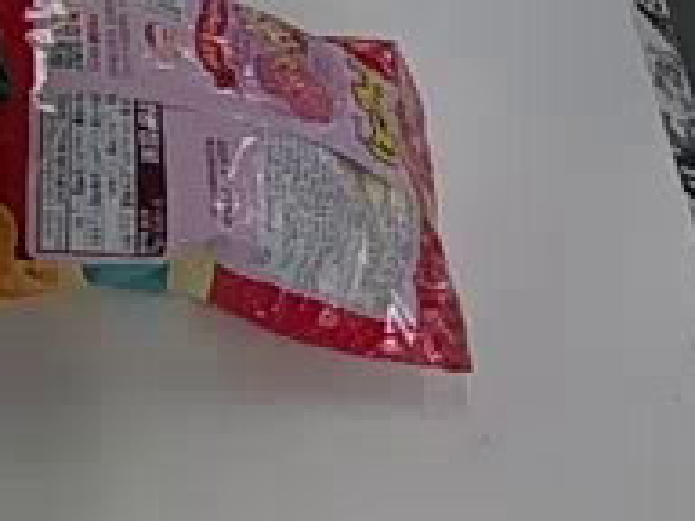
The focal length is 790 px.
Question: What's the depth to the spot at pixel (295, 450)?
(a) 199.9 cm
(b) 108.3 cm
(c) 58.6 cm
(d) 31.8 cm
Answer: (d)

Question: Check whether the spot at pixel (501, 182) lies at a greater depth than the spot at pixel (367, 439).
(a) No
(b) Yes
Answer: (b)

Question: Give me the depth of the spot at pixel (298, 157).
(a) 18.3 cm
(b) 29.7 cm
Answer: (b)

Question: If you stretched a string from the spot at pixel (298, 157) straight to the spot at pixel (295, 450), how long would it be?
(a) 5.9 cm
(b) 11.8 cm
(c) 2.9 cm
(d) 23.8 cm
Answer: (b)

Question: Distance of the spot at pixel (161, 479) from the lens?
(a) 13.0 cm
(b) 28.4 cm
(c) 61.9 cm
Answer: (b)

